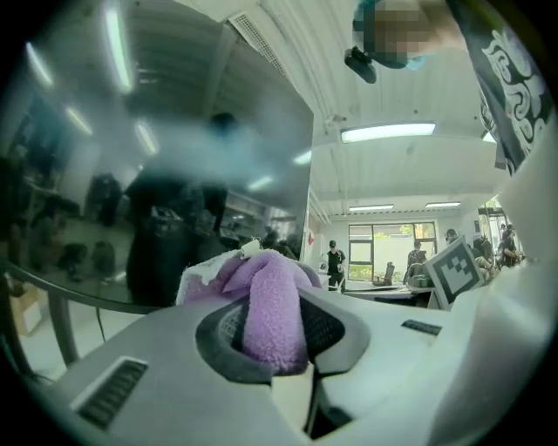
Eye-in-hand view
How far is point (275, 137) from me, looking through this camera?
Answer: 0.30 m
